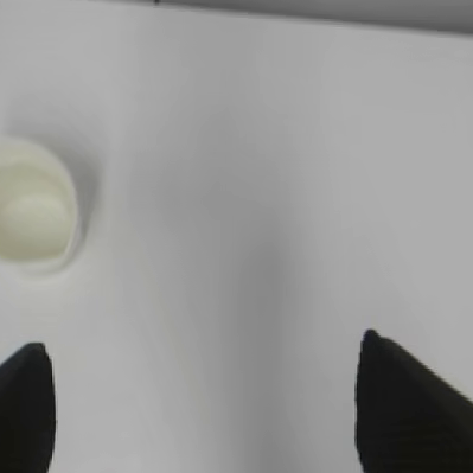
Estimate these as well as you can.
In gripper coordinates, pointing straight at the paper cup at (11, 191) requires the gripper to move down.
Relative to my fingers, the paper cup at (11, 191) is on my left.
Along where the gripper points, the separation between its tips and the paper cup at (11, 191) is 28.2 centimeters.
